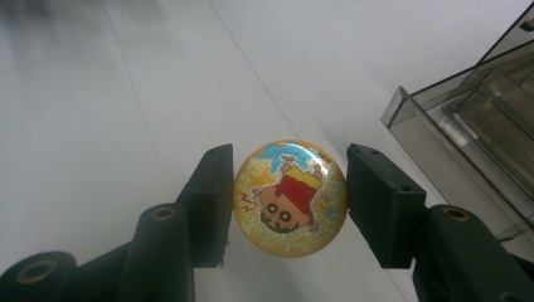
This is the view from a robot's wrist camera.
The true width of the round glittery yellow badge is 35 mm.
The depth at the round glittery yellow badge is 85 mm.
